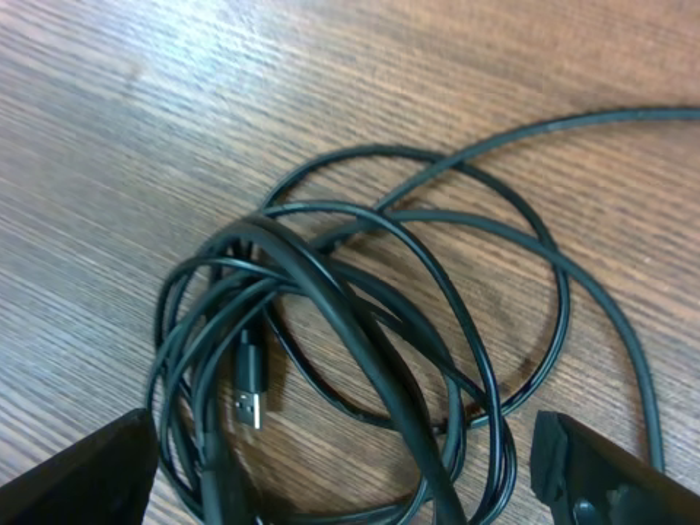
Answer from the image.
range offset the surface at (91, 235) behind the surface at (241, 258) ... 30 millimetres
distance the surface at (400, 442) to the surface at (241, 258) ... 81 millimetres
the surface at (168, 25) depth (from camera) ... 170 millimetres
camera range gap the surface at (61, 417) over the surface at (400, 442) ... 28 millimetres
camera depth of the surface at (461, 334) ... 153 millimetres
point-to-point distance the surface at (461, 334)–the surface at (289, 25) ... 119 millimetres
